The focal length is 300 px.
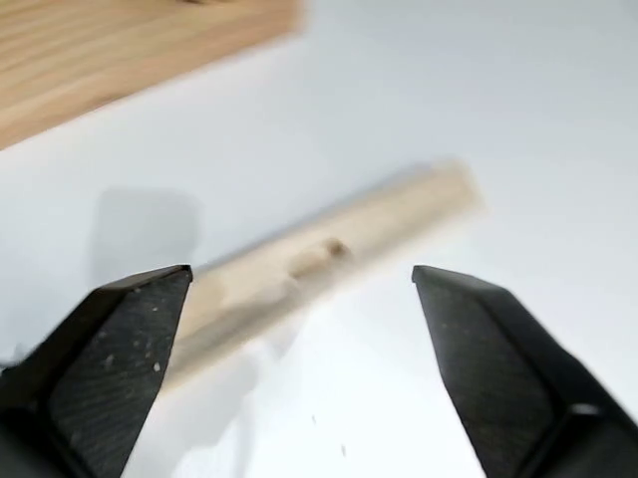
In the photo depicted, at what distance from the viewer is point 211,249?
0.14 m

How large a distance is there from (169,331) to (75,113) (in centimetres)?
13.4

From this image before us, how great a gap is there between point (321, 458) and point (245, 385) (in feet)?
0.14

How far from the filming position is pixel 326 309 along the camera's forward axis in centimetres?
14.4

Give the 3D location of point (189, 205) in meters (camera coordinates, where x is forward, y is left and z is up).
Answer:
(0.147, 0.061, 0.024)

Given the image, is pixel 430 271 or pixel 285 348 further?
pixel 285 348

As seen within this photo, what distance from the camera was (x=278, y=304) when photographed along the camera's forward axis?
0.14 m

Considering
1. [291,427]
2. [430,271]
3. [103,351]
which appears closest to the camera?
[103,351]

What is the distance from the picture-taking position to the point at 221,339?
13.1cm

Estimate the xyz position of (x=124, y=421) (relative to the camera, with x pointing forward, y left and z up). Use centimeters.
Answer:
(6.7, 4.2, -3.7)

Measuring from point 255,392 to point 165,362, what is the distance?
0.180 ft

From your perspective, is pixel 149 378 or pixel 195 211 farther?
pixel 195 211

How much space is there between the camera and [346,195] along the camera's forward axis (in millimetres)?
171

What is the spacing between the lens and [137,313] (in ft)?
0.24

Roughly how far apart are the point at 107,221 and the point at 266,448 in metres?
0.12

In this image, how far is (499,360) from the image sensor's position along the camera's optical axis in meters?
0.06

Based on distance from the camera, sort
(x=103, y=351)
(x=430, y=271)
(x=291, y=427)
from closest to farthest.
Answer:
(x=103, y=351), (x=430, y=271), (x=291, y=427)

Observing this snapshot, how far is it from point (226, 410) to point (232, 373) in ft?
0.05

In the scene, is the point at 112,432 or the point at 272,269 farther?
the point at 272,269

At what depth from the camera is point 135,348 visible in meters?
0.07

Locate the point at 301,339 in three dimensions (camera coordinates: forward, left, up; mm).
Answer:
(138, 6, -38)

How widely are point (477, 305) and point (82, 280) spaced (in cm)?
14.5

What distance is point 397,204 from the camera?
0.17m
